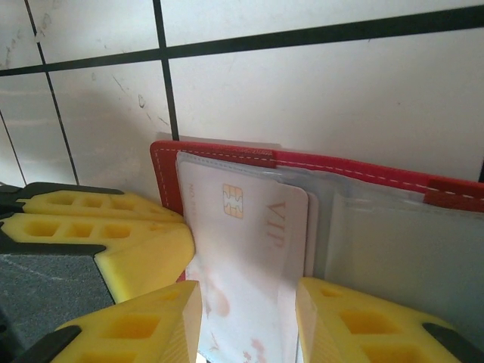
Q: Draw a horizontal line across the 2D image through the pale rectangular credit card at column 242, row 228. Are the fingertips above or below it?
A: Below
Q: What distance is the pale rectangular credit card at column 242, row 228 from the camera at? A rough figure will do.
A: 4 inches
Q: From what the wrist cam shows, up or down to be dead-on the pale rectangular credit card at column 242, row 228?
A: Up
